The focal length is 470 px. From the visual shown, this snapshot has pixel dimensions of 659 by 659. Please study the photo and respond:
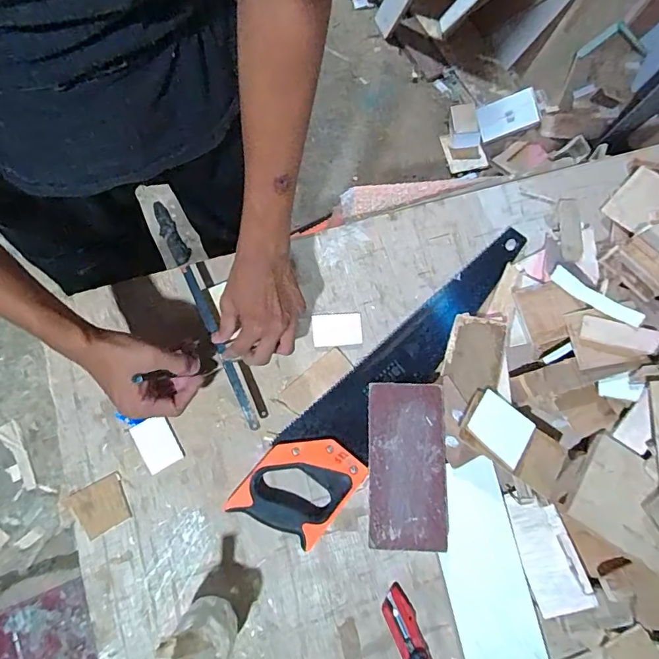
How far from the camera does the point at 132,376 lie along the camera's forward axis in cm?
48.1

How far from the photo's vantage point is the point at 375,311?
64.3 cm

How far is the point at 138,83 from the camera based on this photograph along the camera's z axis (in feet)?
1.241

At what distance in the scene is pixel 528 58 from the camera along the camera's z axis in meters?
1.475

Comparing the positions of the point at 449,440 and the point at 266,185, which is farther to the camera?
the point at 449,440

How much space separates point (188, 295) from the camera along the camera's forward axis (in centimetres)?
62.8

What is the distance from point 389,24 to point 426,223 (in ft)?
3.863

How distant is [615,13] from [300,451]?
4.639 ft

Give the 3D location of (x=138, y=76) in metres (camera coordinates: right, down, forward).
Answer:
(-0.151, -0.200, 0.373)

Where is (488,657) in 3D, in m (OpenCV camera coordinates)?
(0.187, 0.386, 0.555)

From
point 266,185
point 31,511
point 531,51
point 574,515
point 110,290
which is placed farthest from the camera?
point 531,51

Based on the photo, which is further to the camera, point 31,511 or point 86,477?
point 31,511

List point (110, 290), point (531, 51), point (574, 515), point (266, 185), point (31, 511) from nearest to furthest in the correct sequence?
point (266, 185)
point (574, 515)
point (110, 290)
point (31, 511)
point (531, 51)

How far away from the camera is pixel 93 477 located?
575 mm

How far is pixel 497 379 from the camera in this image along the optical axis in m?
0.595

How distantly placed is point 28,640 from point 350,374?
0.997 metres

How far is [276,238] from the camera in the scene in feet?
1.626

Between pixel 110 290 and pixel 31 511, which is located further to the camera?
pixel 31 511

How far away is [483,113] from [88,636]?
5.707 ft

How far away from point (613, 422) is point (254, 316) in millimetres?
467

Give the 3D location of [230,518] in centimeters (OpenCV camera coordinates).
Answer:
(-12.2, 23.2, 57.9)

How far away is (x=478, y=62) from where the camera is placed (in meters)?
1.553
